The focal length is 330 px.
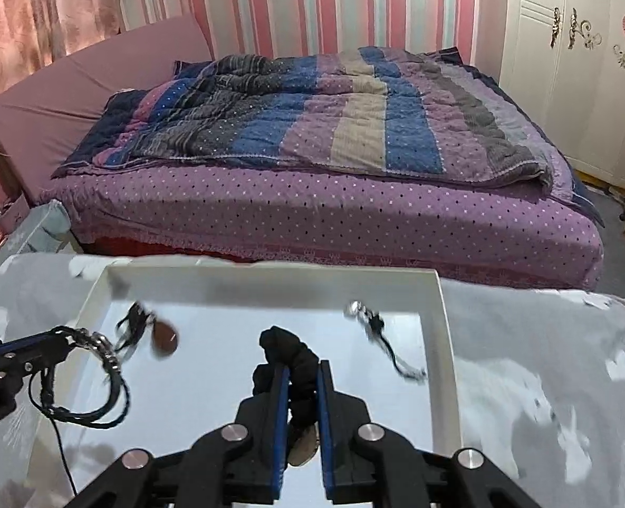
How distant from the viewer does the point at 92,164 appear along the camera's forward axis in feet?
3.59

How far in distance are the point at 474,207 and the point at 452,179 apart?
100 mm

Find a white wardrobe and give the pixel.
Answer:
(588, 45)

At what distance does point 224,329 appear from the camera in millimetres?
275

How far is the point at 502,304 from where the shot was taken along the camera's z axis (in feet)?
0.92

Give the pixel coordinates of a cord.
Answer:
[165,337]

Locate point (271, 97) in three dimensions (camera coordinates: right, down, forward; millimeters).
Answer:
(-172, -695, 1317)

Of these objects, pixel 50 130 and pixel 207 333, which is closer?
pixel 207 333

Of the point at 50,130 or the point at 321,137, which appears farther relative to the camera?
the point at 50,130

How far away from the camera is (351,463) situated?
6.5 centimetres

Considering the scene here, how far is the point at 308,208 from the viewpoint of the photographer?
900 millimetres

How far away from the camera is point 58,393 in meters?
0.20

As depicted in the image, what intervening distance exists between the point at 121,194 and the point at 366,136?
865 millimetres

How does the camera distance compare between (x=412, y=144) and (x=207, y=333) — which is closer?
(x=207, y=333)

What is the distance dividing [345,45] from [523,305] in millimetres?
2585

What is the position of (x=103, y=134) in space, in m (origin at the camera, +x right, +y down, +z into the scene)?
(-0.970, -0.592, 1.226)

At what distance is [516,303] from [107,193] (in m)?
1.24

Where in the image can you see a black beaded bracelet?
(291, 351)

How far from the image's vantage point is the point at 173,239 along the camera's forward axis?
108.0 cm

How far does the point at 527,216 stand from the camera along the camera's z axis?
2.579 ft
